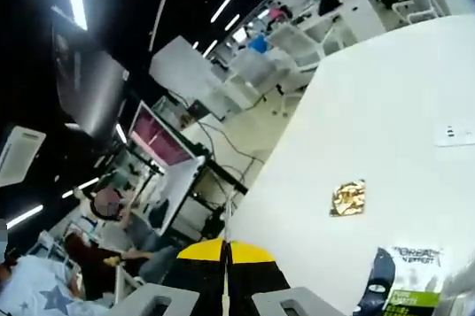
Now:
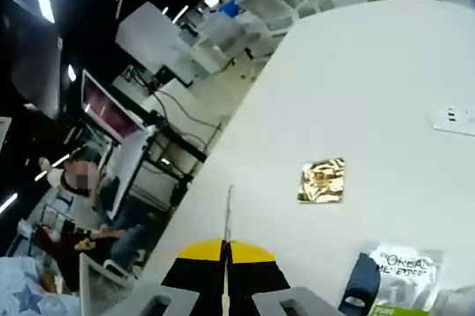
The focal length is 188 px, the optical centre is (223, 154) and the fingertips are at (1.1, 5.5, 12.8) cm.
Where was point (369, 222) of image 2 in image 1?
[386, 226]
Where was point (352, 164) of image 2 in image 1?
[370, 182]
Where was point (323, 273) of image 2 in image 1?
[349, 277]
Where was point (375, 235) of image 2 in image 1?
[391, 236]
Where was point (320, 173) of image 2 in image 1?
[347, 192]
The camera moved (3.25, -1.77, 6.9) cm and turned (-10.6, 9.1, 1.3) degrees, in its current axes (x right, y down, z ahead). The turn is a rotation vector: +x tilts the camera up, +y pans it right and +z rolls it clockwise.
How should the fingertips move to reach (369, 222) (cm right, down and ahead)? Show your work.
In image 1: (386, 226)
Lens distortion: too large to triangulate
Estimated depth ~ 15.1 cm
Right of the camera ~ 16.3 cm
Down from the camera ~ 7.5 cm
From the fingertips = (right, down, depth) - fingertips = (16.3, 7.5, 15.1) - (1.1, 5.5, 12.8) = (15.2, 2.0, 2.3) cm
Between the fingers? no
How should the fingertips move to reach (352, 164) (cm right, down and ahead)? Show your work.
In image 1: (370, 182)
Lens distortion: too large to triangulate
Estimated depth ~ 20.5 cm
Right of the camera ~ 17.0 cm
Down from the camera ~ 1.2 cm
From the fingertips = (right, down, depth) - fingertips = (17.0, 1.2, 20.5) - (1.1, 5.5, 12.8) = (15.9, -4.3, 7.7) cm
Between the fingers? no
